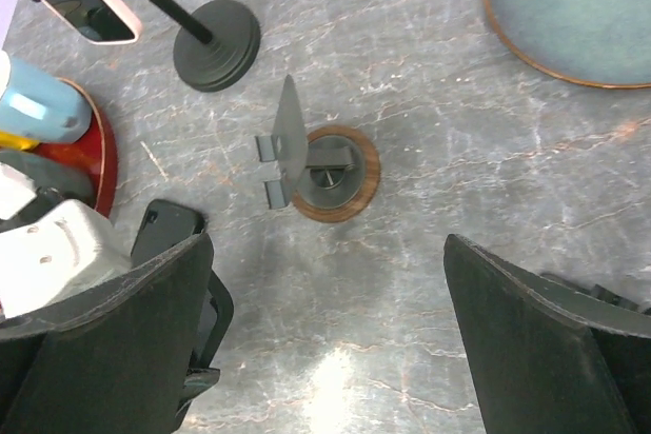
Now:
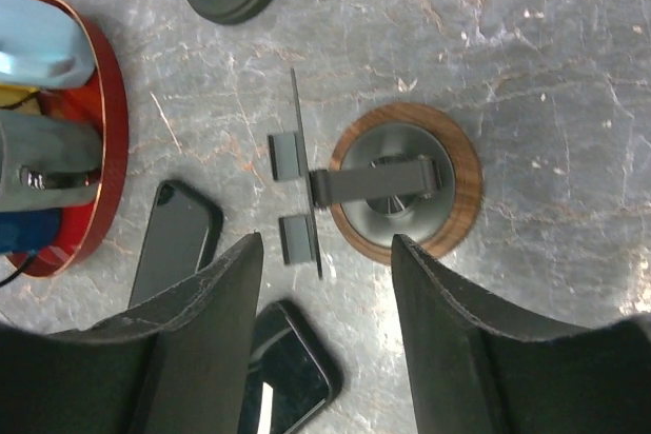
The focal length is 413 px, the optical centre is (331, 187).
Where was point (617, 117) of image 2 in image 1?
[441, 120]
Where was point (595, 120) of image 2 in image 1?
[432, 123]
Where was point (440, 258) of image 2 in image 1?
[361, 211]
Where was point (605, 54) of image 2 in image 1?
[431, 92]
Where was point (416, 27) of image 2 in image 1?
[335, 86]
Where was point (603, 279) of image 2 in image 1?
[447, 202]
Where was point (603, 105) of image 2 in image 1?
[434, 116]
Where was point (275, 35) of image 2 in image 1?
[245, 96]
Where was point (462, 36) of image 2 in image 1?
[361, 88]
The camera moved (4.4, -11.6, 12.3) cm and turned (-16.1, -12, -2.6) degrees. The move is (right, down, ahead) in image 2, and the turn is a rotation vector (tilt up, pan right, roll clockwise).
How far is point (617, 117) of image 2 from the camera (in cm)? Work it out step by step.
Same point in image 1: (441, 120)
Lens distortion: small
Corrected for the turn = (441, 120) rotated by (16.1, 12, 2.6) degrees = (564, -13)
Shift in y = -13 - 117 = -130 px
Pixels from centre = -13 - 187 = -200 px
Depth = (focal length * move down - pixels from centre * move ahead) / shift = (413 * (-11.6) - (-200) * 12.3) / (-130) = (-4790.8 - (-2460)) / (-130) = -2330.8 / (-130) = 17.9 cm
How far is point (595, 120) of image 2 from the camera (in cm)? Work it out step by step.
Same point in image 1: (432, 123)
Lens distortion: small
Corrected for the turn = (432, 123) rotated by (16.1, 12, 2.6) degrees = (552, -9)
Shift in y = -9 - 120 = -129 px
Pixels from centre = -9 - 187 = -196 px
Depth = (focal length * move down - pixels from centre * move ahead) / shift = (413 * (-11.6) - (-196) * 12.3) / (-129) = (-4790.8 - (-2410.8)) / (-129) = -2380 / (-129) = 18.4 cm
